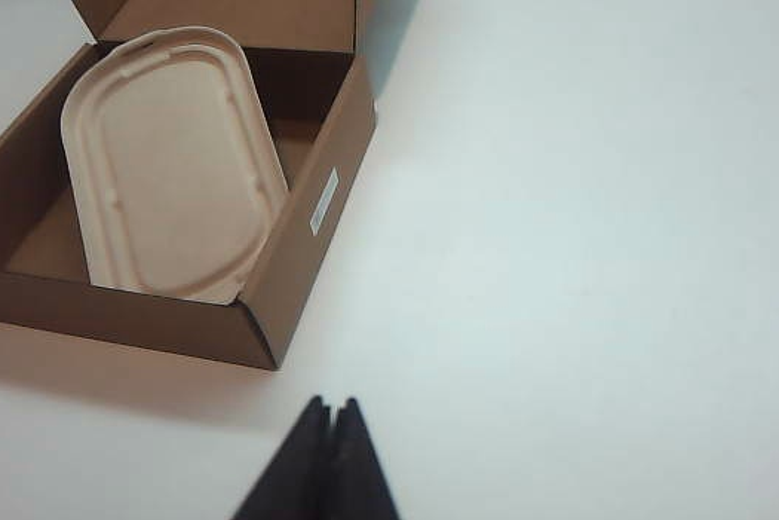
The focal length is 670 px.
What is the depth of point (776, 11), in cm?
48.4
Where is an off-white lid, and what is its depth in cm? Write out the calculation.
Pixel: (175, 165)
Edge pixels: (73, 191), (274, 151)
Span in pixels = sqrt((274 - 73)^2 + (191 - 151)^2) = 205 px
True span: about 12.5 cm
Depth = focal length * true span / span in pixels = 670 * 12.5 / 205 = 40.9 cm
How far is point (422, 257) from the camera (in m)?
0.381
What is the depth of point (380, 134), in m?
0.456
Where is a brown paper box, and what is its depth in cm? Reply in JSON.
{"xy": [294, 239], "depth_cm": 34.3}
